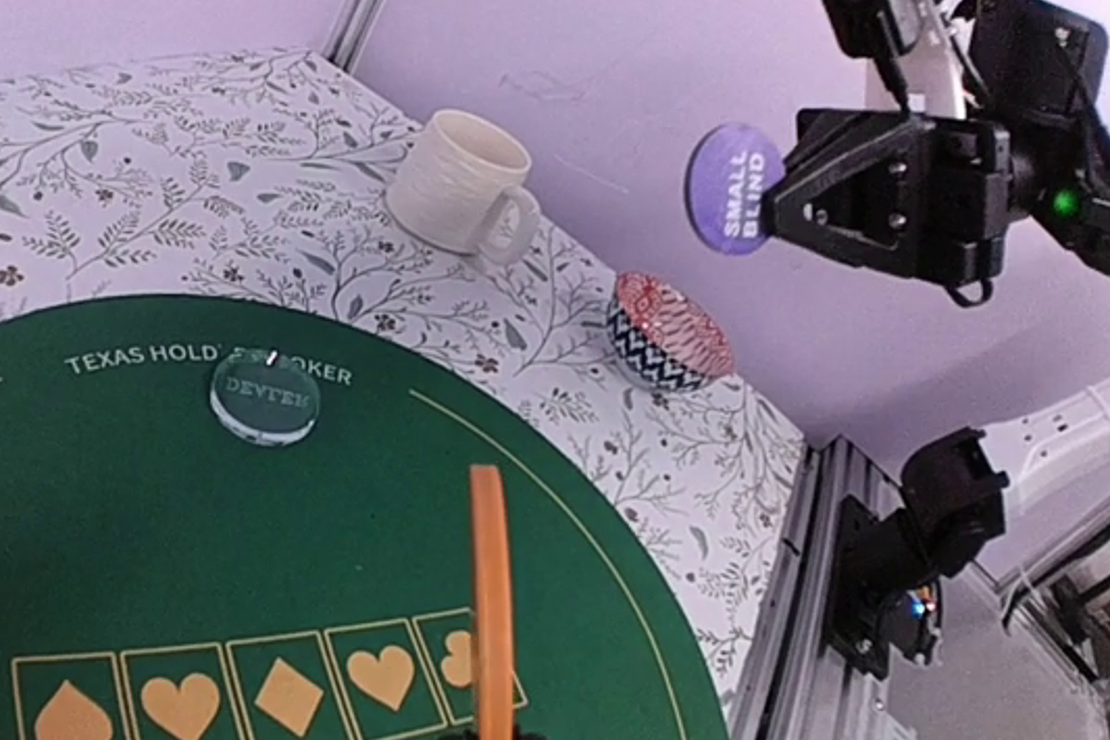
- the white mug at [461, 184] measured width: 0.118 m.
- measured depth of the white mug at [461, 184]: 0.522 m.
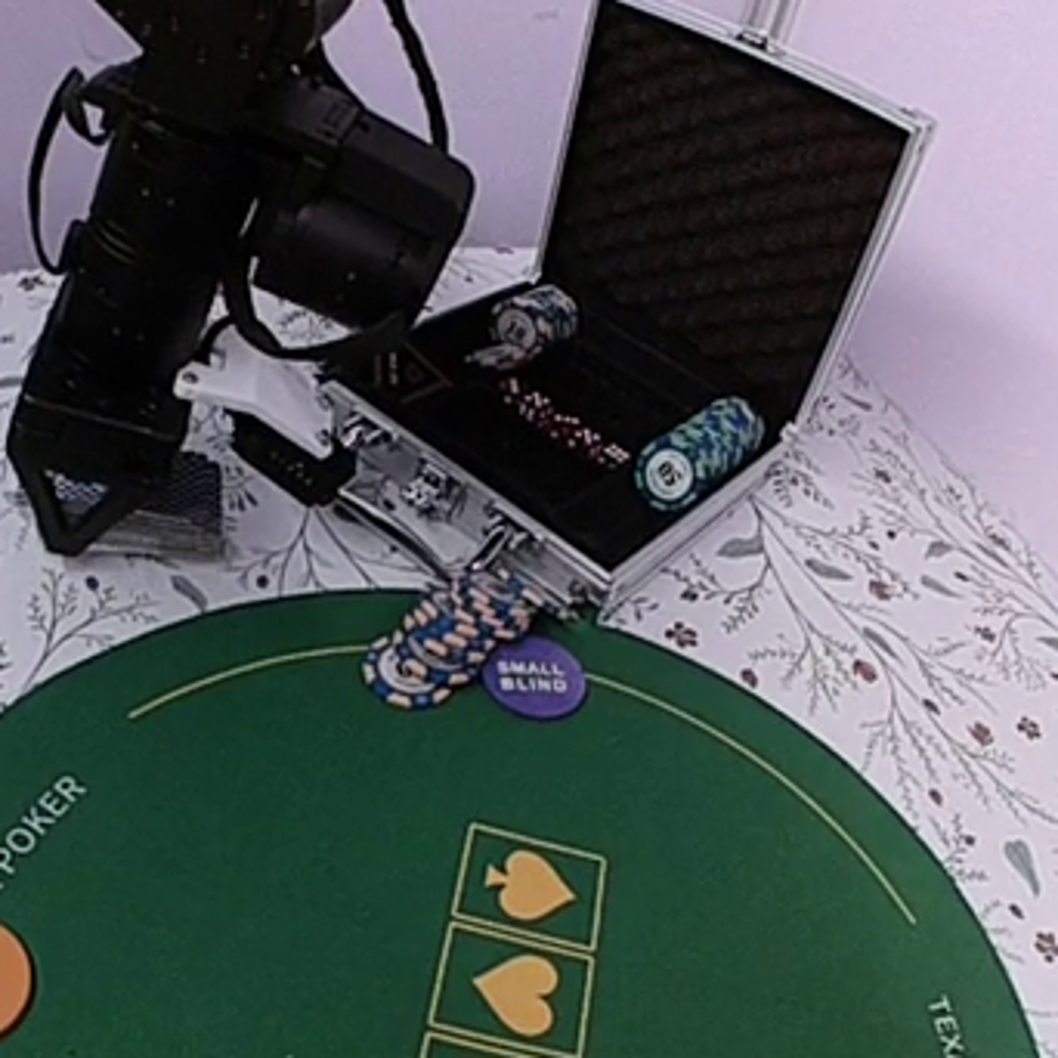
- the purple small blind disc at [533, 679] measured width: 0.043 m.
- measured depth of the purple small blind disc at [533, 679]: 0.459 m.
